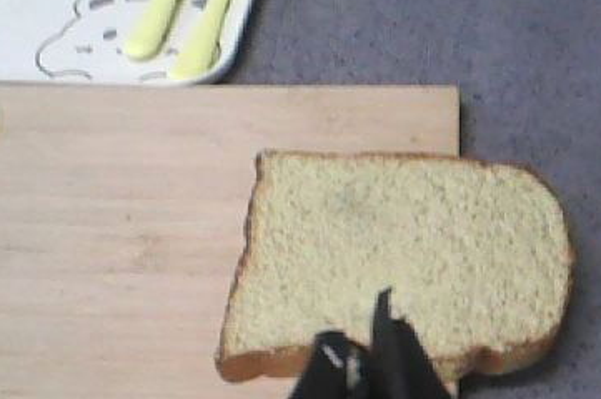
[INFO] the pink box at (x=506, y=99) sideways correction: not visible
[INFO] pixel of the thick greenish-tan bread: (x=398, y=255)
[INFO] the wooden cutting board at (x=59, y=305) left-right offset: left by 13.4 centimeters
